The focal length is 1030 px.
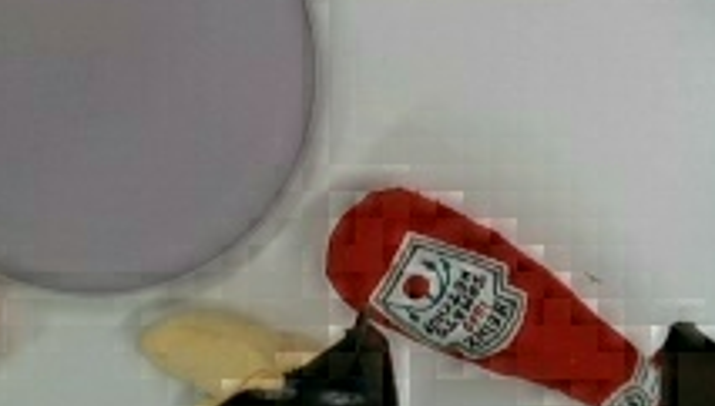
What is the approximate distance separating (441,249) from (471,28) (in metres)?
0.12

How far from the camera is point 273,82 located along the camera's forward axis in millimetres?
535

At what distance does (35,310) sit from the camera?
540 mm

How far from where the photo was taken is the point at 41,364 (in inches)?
21.31

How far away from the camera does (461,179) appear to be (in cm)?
54.5

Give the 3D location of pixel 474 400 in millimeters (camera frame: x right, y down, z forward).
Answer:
(63, 106, 561)

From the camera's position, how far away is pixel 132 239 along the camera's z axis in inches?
20.94

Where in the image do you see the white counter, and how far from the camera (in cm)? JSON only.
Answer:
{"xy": [542, 5], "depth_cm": 54.6}

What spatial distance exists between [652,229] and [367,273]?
15.6 centimetres

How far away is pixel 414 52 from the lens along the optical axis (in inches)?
21.25

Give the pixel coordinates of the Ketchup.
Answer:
[495, 310]

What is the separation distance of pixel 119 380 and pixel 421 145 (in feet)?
0.66

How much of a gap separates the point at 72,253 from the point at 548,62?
26.8 centimetres

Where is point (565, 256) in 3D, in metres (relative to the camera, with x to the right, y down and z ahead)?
(0.110, 0.028, 0.552)

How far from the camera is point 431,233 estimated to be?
1.724ft

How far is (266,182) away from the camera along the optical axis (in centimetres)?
53.6
